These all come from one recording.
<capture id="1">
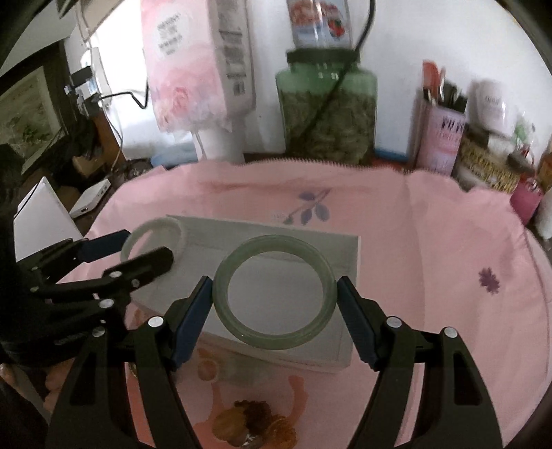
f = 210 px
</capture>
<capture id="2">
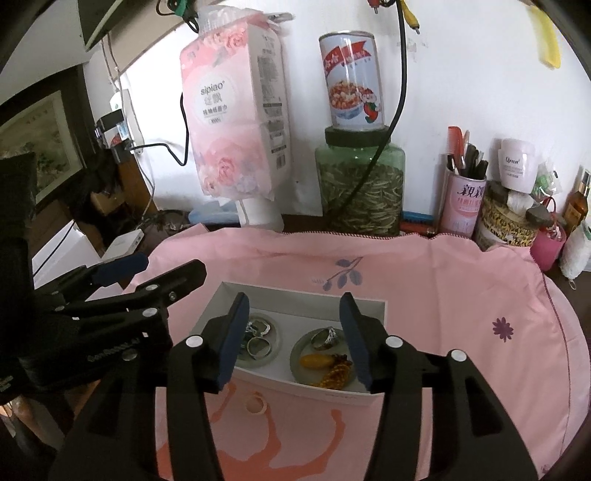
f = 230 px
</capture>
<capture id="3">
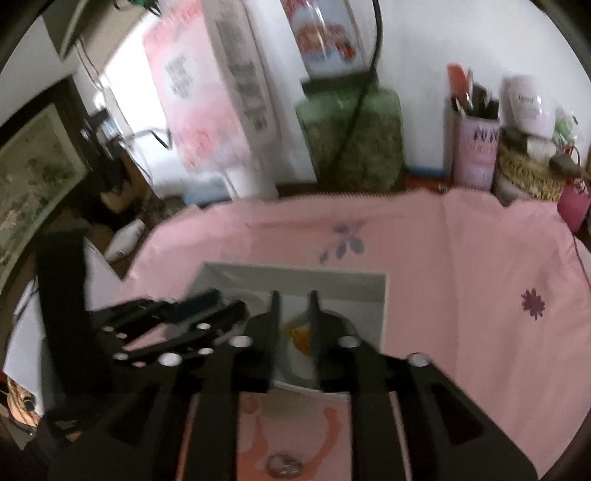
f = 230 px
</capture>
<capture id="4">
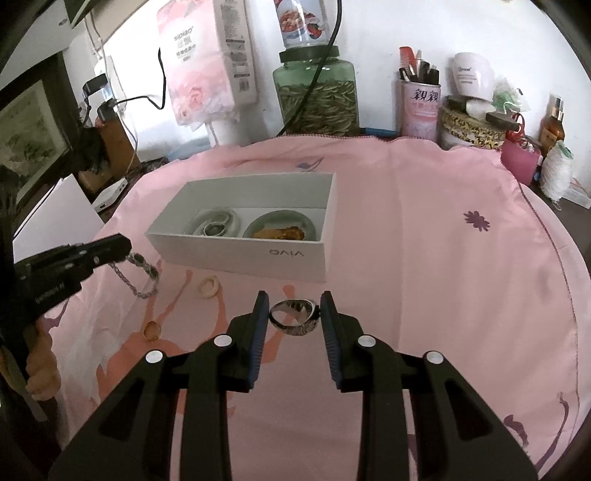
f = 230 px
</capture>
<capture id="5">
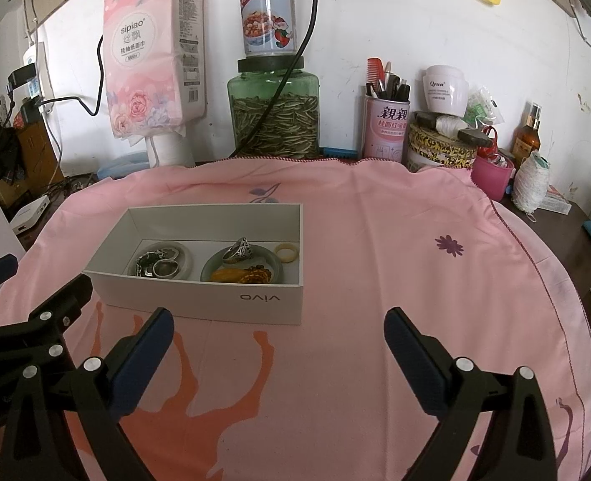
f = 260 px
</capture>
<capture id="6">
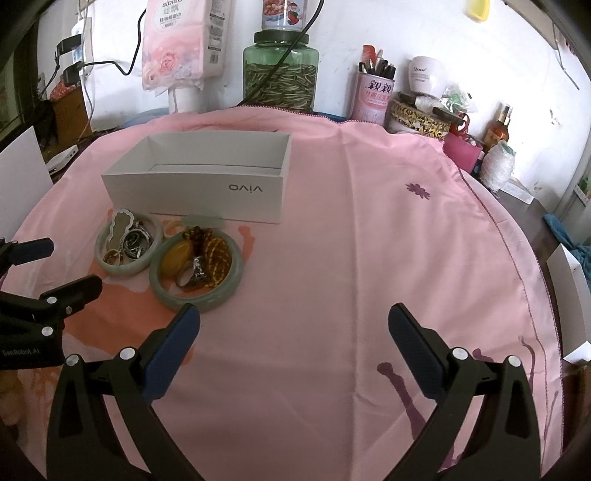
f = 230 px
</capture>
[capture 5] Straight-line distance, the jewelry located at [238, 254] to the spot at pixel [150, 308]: 90 millimeters.
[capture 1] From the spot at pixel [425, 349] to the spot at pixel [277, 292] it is 129 millimeters.
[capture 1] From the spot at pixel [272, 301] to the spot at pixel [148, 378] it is 131 millimeters.
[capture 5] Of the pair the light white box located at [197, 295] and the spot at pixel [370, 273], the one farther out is the spot at pixel [370, 273].
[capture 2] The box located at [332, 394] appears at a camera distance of 145 millimeters.
